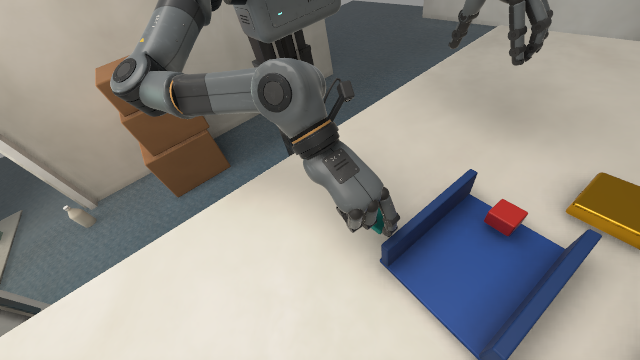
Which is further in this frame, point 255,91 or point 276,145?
point 276,145

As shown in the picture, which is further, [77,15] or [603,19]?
[603,19]

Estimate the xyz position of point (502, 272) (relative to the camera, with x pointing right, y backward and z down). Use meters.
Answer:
(0.273, -0.367, 0.138)

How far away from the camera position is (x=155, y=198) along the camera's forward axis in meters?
2.018

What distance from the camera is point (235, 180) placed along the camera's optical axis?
77.59 inches

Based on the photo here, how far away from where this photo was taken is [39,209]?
7.345 ft

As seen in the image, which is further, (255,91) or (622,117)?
(622,117)

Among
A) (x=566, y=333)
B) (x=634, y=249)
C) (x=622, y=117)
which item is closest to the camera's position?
(x=566, y=333)

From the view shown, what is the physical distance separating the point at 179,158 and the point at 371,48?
265.1 cm

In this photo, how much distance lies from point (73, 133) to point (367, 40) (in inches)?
130.05

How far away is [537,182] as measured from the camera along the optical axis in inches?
18.32

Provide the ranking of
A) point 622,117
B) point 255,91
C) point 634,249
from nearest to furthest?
1. point 255,91
2. point 634,249
3. point 622,117

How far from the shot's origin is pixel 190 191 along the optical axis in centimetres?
199.0

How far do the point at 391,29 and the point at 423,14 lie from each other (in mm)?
520

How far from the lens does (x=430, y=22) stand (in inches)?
131.42

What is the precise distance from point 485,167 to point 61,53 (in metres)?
2.403

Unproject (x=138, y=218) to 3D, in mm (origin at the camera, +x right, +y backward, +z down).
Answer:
(-1403, -1899, 298)

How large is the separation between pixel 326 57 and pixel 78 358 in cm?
288.1

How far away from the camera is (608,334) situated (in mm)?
307

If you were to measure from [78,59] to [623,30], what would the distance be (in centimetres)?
432.1

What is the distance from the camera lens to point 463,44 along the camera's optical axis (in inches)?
107.67

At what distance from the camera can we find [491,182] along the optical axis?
48.5 centimetres

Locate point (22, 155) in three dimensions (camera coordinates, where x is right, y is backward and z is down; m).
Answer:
(-2.019, -1.667, -0.166)
